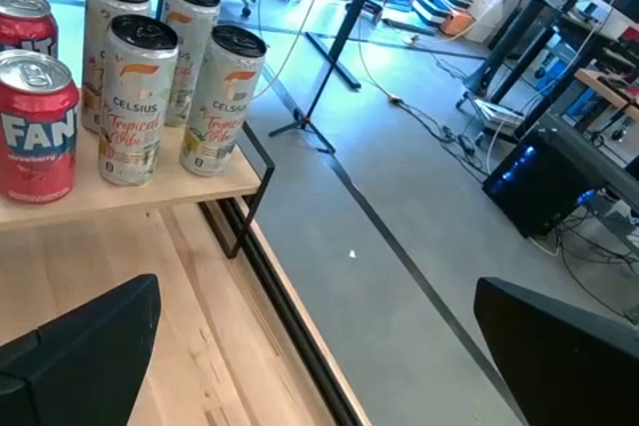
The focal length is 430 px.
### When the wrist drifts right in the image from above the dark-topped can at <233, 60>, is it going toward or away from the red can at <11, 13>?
Away from.

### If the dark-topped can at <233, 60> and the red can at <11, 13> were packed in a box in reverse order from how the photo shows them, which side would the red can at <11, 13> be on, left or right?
Right.

